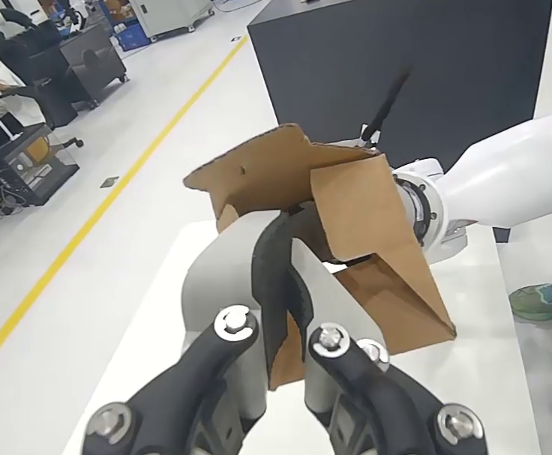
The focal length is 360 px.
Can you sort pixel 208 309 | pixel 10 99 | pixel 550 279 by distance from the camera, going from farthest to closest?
pixel 10 99, pixel 550 279, pixel 208 309

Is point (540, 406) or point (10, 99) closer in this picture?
point (540, 406)

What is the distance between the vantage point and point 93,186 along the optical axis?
2631 millimetres

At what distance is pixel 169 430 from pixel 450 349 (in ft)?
1.46

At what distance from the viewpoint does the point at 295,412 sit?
0.43 meters

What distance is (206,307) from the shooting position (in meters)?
0.10

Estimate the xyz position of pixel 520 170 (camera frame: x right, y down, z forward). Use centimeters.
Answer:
(20.4, -4.8, 28.9)

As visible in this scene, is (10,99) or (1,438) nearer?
(1,438)

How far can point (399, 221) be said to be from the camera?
134 millimetres

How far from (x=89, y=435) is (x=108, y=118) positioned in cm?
411.8

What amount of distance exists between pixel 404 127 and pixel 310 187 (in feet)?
3.33

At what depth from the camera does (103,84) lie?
4.06m

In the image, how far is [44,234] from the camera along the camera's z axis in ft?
7.61

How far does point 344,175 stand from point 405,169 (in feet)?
0.77

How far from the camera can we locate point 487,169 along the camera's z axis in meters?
0.30

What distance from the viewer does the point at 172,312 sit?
2.017 ft

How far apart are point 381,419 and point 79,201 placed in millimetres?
2837

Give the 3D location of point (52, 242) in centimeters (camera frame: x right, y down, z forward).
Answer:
(-139.0, 9.2, 222.3)

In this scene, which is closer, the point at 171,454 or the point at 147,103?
the point at 171,454

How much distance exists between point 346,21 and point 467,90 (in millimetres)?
366

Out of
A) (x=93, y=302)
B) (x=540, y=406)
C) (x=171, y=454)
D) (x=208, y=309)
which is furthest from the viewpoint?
(x=93, y=302)

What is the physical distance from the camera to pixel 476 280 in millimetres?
478

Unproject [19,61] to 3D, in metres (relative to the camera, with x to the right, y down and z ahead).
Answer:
(-2.121, -1.375, 2.963)
